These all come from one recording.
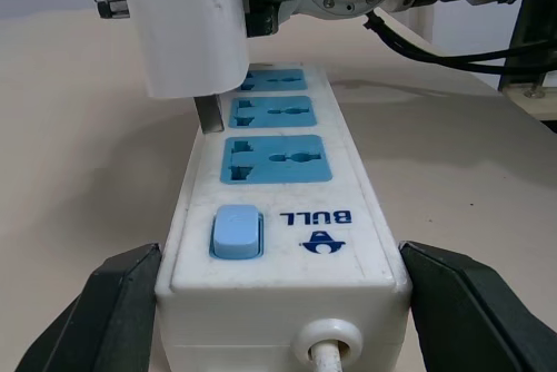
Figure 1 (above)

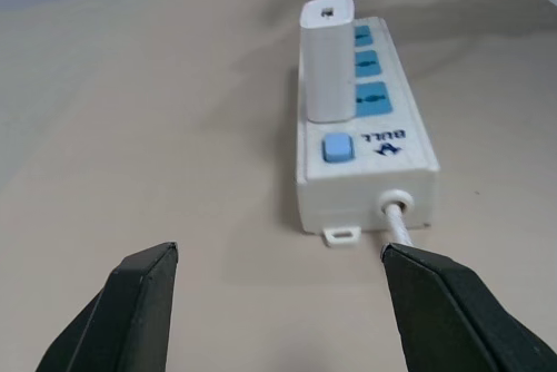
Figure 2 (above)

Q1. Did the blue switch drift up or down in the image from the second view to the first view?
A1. down

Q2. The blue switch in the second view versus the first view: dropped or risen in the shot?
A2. risen

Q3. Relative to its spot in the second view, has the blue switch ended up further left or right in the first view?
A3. left

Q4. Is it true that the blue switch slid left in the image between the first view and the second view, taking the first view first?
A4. no

